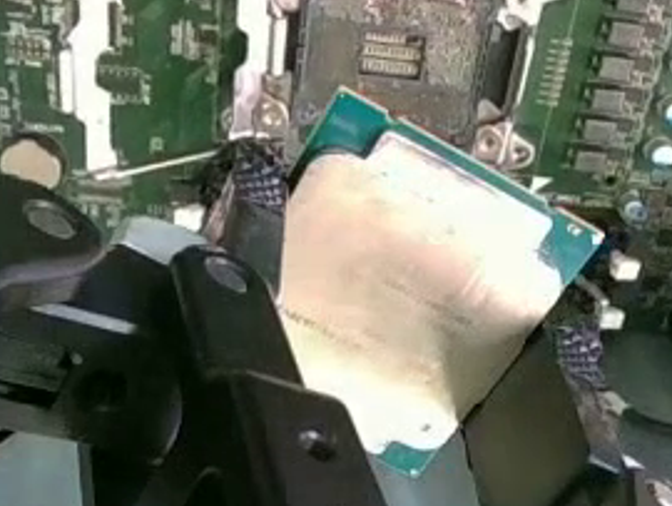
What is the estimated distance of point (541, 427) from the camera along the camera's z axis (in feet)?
0.455

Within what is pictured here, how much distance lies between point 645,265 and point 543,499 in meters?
0.235

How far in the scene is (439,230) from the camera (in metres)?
0.142

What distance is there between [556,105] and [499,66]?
24 mm

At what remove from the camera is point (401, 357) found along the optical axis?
0.152m

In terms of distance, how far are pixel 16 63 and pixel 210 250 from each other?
0.228 metres

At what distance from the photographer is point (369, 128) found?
139 mm

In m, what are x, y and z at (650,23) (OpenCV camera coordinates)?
(0.095, -0.069, 0.309)

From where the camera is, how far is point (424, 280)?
145 millimetres

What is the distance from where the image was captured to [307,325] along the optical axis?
5.84 inches

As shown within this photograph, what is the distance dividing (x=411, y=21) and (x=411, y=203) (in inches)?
7.03

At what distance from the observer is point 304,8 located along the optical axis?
30.4 cm

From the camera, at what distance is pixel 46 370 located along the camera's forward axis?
0.101m

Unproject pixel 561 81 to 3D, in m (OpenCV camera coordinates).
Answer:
(0.070, -0.053, 0.318)

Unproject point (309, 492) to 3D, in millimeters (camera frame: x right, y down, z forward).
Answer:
(-2, 19, 79)

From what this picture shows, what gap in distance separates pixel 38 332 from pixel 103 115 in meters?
0.187

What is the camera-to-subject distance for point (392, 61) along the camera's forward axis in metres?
0.314

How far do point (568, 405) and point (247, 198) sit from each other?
0.171ft

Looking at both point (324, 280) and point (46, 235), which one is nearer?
point (46, 235)
